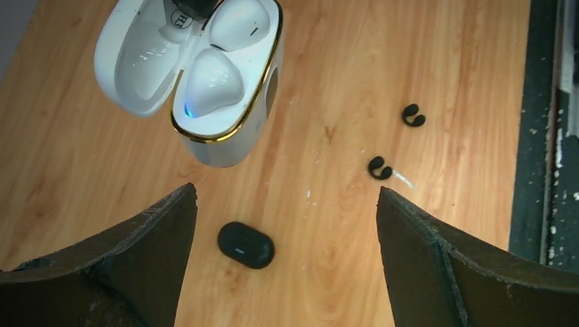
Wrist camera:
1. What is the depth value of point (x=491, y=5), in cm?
44.7 cm
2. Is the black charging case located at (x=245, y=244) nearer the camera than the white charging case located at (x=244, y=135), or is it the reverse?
The white charging case
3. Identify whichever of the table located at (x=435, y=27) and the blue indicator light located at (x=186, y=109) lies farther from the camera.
The table
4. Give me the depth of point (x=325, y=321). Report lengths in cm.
39.3 cm
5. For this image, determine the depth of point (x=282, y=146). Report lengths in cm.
44.9 cm
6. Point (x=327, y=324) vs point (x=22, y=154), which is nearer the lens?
Point (x=327, y=324)
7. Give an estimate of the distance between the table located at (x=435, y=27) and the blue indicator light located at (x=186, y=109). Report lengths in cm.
44.0 cm
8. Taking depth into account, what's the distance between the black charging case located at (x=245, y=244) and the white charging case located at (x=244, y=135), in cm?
31.9 cm
